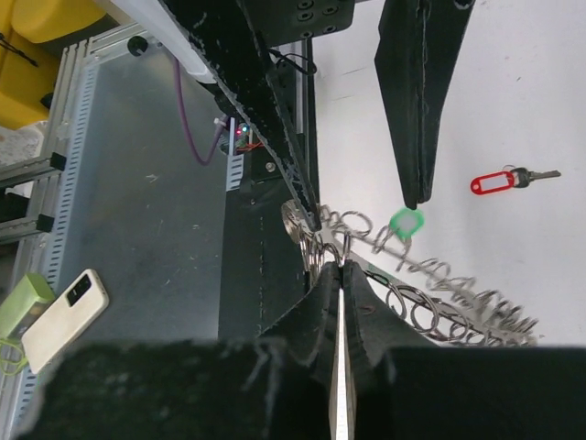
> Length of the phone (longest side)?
Approx. 175 mm.
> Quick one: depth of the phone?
Approx. 621 mm.
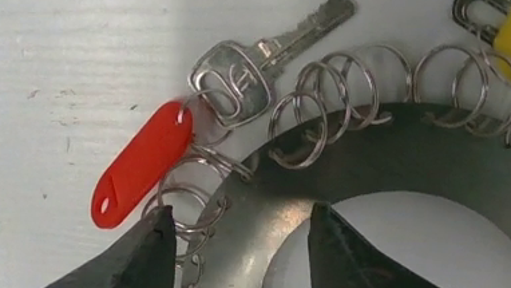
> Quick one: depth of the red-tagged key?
Approx. 180 mm.
